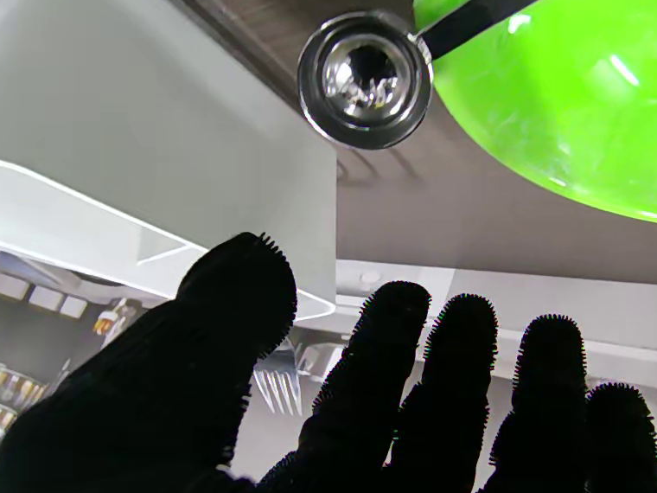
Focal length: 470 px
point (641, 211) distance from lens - 15.3 centimeters
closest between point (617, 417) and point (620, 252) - point (617, 417)
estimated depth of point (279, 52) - 23.0 centimeters
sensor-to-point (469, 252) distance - 42.2 centimeters
